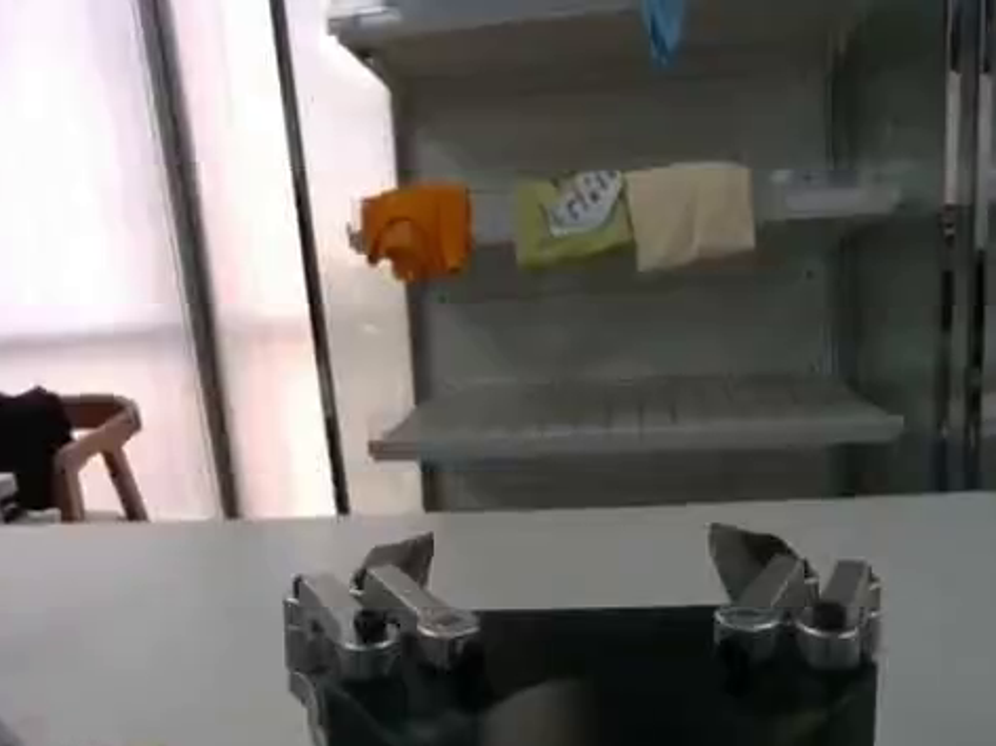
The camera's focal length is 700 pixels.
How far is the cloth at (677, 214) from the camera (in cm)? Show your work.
Physical size ≈ 18.9 cm
Opposite edges: (633, 222), (751, 203)
Apparent size = √((751 - 633)² + (222 - 203)²) = 120 px
Depth = focal length · physical size / apparent size = 700 · 18.9 / 120 = 110.2 cm
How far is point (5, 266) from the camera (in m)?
1.992
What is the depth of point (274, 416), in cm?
194.5
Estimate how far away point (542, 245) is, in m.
1.134
